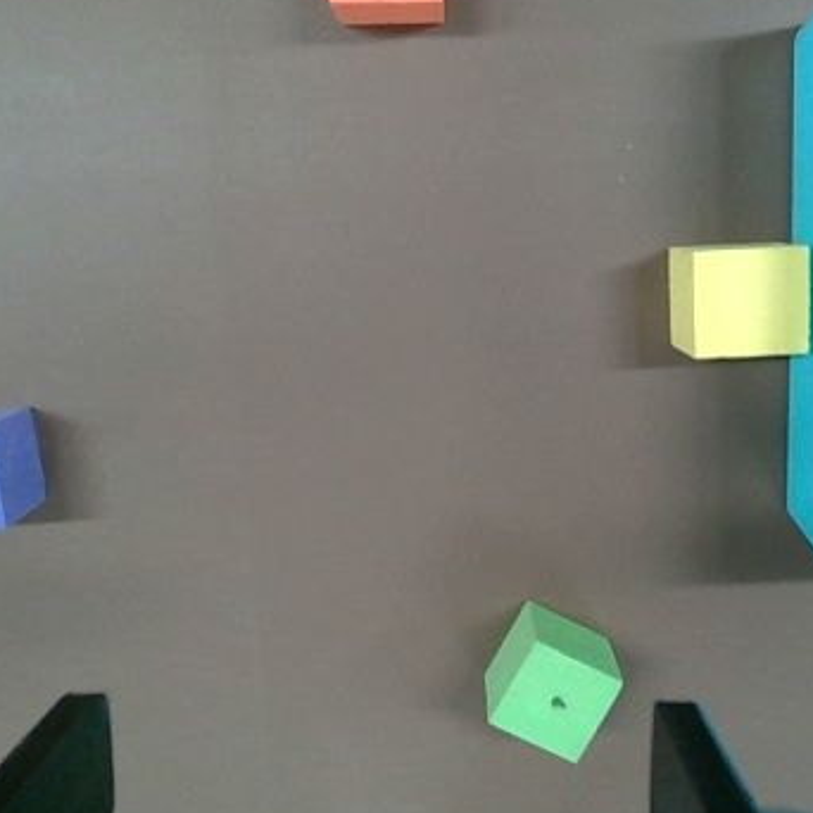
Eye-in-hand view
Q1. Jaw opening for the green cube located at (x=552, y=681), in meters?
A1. 0.080 meters

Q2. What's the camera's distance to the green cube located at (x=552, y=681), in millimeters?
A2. 542 millimeters

